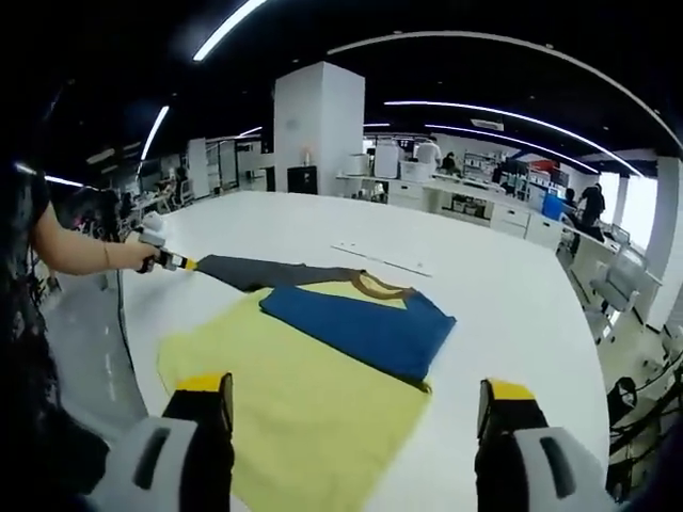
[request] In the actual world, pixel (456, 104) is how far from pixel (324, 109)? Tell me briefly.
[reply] Straight-line distance, pixel (456, 104) to pixel (324, 109): 9.9 ft.
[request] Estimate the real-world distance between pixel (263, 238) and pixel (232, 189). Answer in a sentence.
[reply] Taking depth into account, pixel (263, 238) and pixel (232, 189) are 21.2 ft apart.
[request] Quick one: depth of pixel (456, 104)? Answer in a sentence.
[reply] From where the picture was taken, pixel (456, 104) is about 10.7 ft away.
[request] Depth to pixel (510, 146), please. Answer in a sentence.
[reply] Looking through the camera, pixel (510, 146) is about 15.6 ft away.
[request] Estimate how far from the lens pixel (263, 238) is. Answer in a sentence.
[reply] Relative to the camera, pixel (263, 238) sits at a depth of 2.3 ft.
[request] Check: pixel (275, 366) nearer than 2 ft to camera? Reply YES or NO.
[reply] YES
